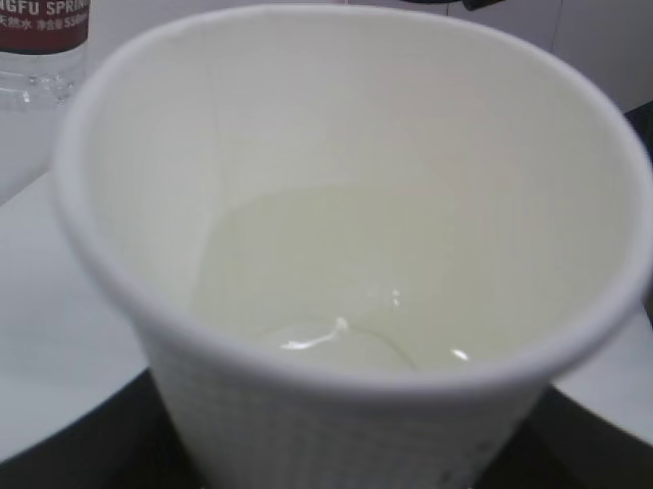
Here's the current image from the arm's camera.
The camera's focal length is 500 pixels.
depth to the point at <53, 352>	358 mm
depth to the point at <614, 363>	339 mm
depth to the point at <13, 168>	539 mm
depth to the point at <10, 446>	300 mm
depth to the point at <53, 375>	342 mm
